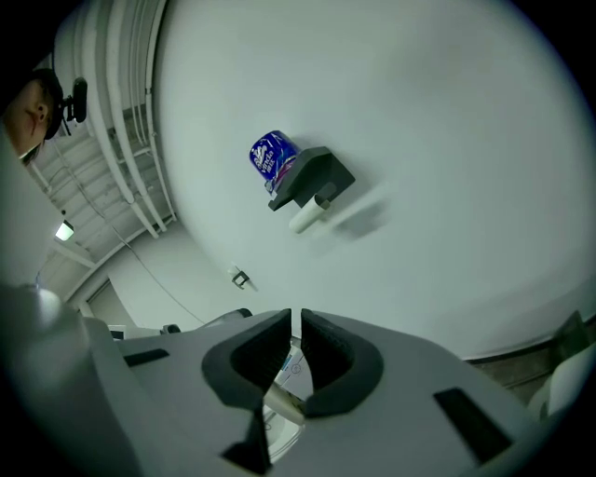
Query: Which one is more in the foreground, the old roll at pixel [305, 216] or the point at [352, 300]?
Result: The old roll at pixel [305, 216].
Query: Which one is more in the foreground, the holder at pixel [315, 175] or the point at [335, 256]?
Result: The holder at pixel [315, 175].
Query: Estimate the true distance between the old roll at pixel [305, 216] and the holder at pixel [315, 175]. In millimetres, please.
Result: 114 millimetres.
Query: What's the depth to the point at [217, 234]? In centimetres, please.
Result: 103.6 centimetres.
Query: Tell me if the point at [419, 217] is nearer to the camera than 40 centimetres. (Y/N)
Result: Y.
